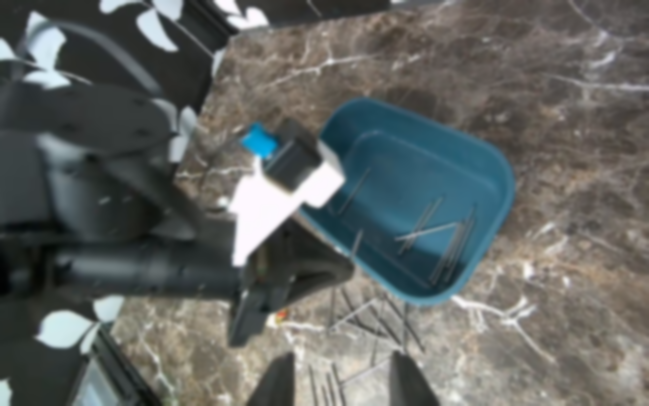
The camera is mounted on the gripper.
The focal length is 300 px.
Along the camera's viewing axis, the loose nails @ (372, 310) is 37.2 cm out.
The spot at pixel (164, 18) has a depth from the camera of 68.1 cm.
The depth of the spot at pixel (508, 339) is 28.7 cm.
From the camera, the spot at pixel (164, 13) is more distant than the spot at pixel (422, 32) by 24.3 cm.
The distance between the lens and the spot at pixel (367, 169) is 42.6 cm.
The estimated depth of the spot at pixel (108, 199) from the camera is 15.8 cm.
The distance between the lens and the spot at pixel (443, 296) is 26.8 cm.
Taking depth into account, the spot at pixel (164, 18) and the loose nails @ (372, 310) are 72.9 cm apart.
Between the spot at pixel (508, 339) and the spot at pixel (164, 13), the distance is 84.4 cm.
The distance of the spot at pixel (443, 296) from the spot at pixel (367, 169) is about 20.5 cm.
